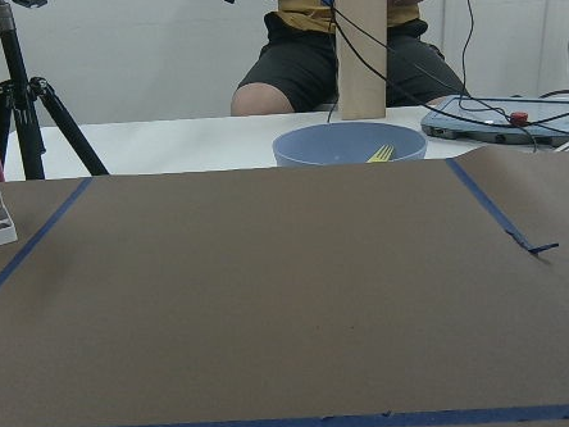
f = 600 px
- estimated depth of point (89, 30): 2400 mm
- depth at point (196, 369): 342 mm
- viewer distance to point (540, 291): 399 mm
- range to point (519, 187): 570 mm
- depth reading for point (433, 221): 512 mm
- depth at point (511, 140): 1032 mm
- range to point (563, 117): 1054 mm
